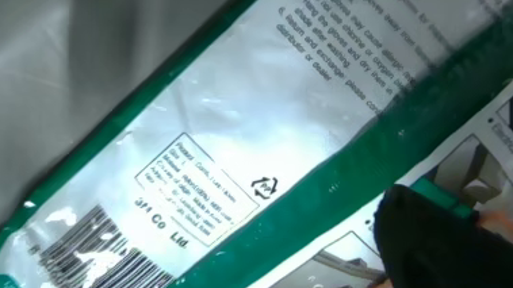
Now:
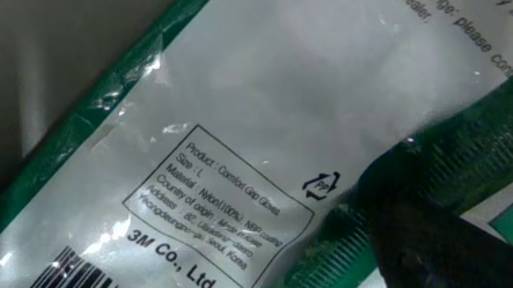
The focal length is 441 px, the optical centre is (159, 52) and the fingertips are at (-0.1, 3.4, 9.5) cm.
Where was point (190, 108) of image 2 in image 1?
[179, 123]
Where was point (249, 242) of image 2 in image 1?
[213, 219]
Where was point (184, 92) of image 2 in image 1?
[176, 113]
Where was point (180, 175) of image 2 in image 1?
[171, 162]
